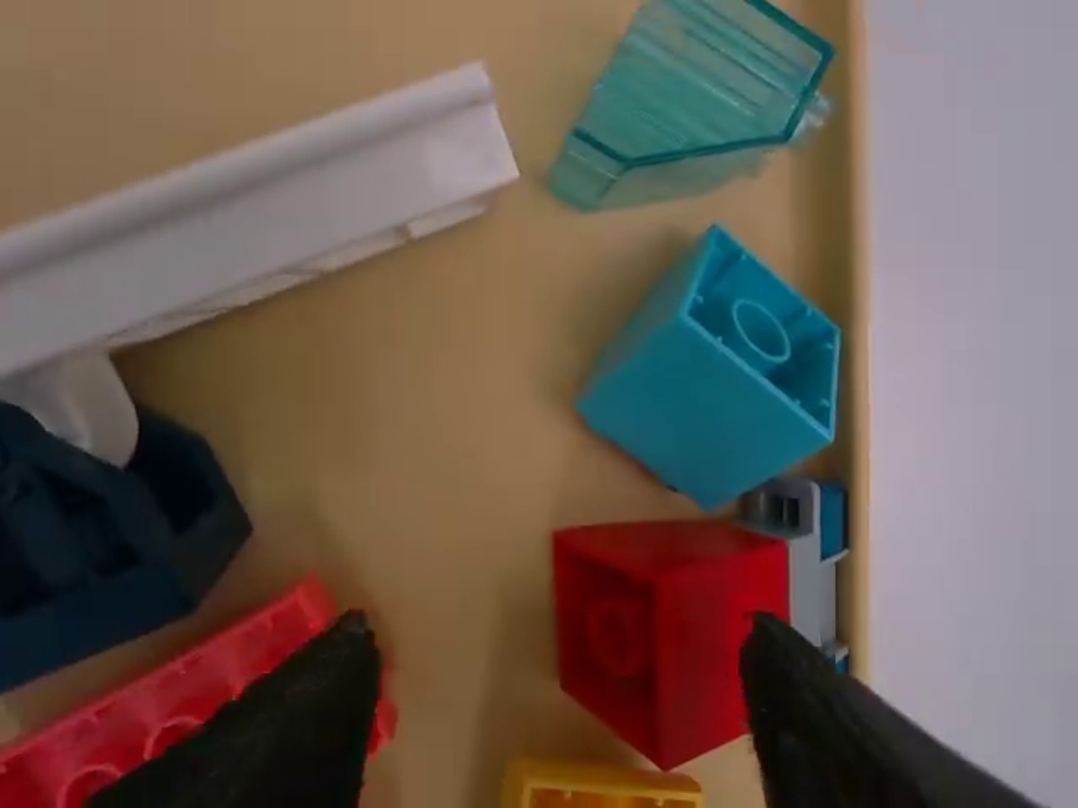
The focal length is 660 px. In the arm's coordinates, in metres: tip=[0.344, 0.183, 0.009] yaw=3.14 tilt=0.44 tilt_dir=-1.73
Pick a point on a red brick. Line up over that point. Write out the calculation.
Red brick: pixel (187, 709)
Spot straight below the gripper: (544, 582)
Gap right in the picture ≈ -0.062 m
Gap up in the picture ≈ -0.017 m
Picture right, in the arm's axes = (cos(yaw), sin(yaw)) = (cos(3.14), sin(3.14)) = (-1.000, 0.002)
Picture up, in the arm's axes = (-sin(yaw), cos(yaw)) = (-0.002, -1.000)
Move = gap right × picture right + gap up × picture up = -0.062 × (-1.000, 0.002) + (-0.017) × (-0.002, -1.000) = (0.062, 0.017) m
Target = tip + move = (0.344, 0.183) + (0.062, 0.017) = (0.406, 0.200) m
Length of the move = √(0.062² + 0.017²) = 0.064 m
Lined up before moving (within 0.02 m)? 0.064 ≥ 0.02, so no
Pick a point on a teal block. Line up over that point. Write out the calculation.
Teal block: pixel (716, 379)
Spot straight below the gripper: (544, 582)
Gap right in the picture ≈ 0.026 m
Gap up in the picture ≈ 0.039 m
Picture right, in the arm's axes = (cos(yaw), sin(yaw)) = (cos(3.14), sin(3.14)) = (-1.000, 0.002)
Picture up, in the arm's axes = (-sin(yaw), cos(yaw)) = (-0.002, -1.000)
Move = gap right × picture right + gap up × picture up = 0.026 × (-1.000, 0.002) + 0.039 × (-0.002, -1.000) = (-0.026, -0.039) m
Target = tip + move = (0.344, 0.183) + (-0.026, -0.039) = (0.318, 0.144) m
Length of the move = √((-0.026)² + (-0.039)²) = 0.047 m
Lined up before moving (within 0.02 m)? 0.047 ≥ 0.02, so no
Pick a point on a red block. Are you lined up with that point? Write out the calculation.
Red block: pixel (683, 615)
Spot straight below the gripper: (544, 582)
Gap right in the picture ≈ 0.021 m
Gap up in the picture ≈ 0.002 m
Picture right, in the arm's axes = (cos(yaw), sin(yaw)) = (cos(3.14), sin(3.14)) = (-1.000, 0.002)
Picture up, in the arm's axes = (-sin(yaw), cos(yaw)) = (-0.002, -1.000)
Move = gap right × picture right + gap up × picture up = 0.021 × (-1.000, 0.002) + 0.002 × (-0.002, -1.000) = (-0.021, -0.002) m
Target = tip + move = (0.344, 0.183) + (-0.021, -0.002) = (0.323, 0.181) m
Length of the move = √((-0.021)² + (-0.002)²) = 0.021 m
Lined up (within 0.02 m)? 0.021 ≥ 0.02, so no
